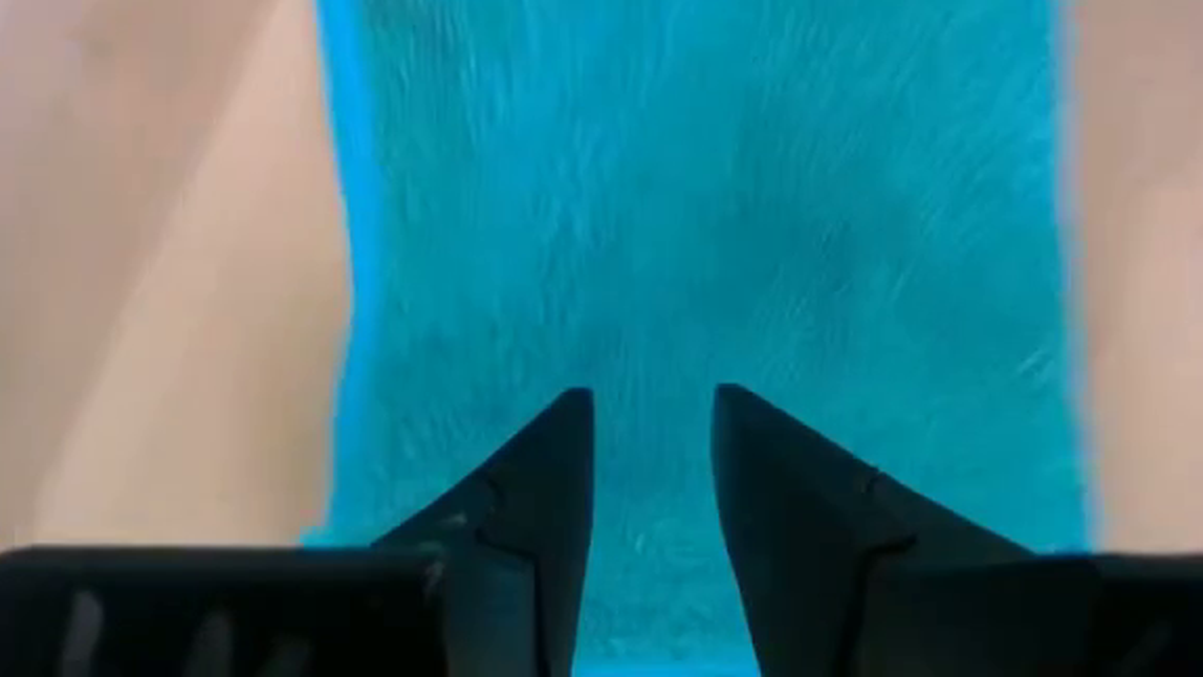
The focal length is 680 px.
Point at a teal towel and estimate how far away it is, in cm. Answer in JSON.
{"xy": [694, 124], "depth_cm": 14.3}
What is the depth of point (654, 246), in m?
0.142
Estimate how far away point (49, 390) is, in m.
0.140
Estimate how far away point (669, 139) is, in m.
0.143
